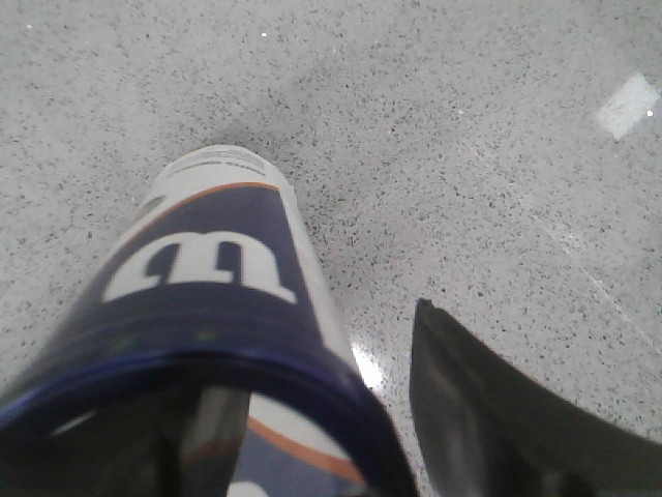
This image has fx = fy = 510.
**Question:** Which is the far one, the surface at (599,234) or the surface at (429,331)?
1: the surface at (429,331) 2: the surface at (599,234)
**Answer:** 2: the surface at (599,234)

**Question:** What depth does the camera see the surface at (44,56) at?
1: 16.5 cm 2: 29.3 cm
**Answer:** 2: 29.3 cm

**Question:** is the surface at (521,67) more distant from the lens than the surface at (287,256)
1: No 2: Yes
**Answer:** 2: Yes

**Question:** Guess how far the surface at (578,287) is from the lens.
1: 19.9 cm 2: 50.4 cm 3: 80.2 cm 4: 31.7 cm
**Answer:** 4: 31.7 cm

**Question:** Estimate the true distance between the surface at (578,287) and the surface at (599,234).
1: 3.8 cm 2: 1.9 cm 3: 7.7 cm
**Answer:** 1: 3.8 cm

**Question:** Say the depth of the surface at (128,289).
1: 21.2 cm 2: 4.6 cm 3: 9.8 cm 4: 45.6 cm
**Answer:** 3: 9.8 cm

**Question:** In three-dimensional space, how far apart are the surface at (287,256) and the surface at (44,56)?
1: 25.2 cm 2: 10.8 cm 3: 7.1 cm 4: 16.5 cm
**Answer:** 1: 25.2 cm

